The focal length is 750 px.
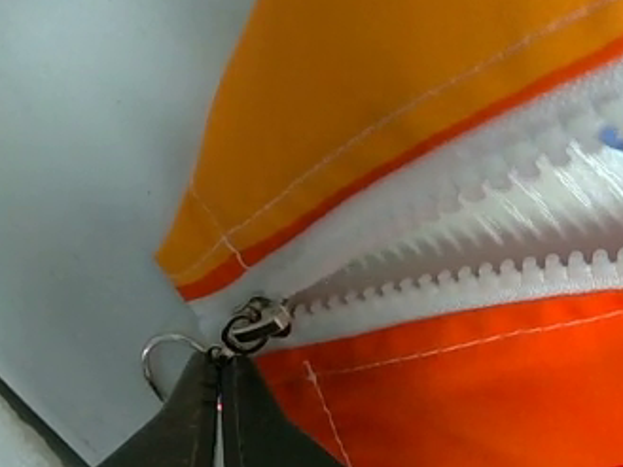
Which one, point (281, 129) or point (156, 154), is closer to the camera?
point (281, 129)

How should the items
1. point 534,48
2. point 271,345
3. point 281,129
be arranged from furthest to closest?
point 271,345
point 281,129
point 534,48

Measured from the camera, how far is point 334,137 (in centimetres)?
10.2

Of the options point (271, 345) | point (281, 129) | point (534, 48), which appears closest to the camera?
point (534, 48)

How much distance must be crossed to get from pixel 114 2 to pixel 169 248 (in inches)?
1.83

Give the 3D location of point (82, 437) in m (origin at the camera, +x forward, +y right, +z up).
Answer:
(0.165, -0.052, -0.047)

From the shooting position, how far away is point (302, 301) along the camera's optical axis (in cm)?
13.8

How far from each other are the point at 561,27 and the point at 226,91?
56 mm

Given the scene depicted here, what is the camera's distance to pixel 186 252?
0.453 feet

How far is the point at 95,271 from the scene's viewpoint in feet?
0.496

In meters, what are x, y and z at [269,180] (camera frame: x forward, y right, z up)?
(0.114, -0.007, 0.008)

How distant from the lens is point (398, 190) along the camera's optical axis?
0.098 metres

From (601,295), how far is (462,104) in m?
0.052

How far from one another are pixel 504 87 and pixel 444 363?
0.197ft

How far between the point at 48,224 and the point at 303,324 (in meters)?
0.058

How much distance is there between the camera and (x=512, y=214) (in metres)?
0.129

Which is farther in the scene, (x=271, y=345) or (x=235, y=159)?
(x=271, y=345)

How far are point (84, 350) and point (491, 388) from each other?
0.278 ft

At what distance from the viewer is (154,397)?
0.158m

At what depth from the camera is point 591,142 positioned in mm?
80

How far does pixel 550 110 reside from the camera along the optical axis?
81mm

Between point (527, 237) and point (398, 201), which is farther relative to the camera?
point (527, 237)

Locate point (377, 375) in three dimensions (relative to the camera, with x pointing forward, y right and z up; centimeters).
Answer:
(13.5, 1.2, -2.5)
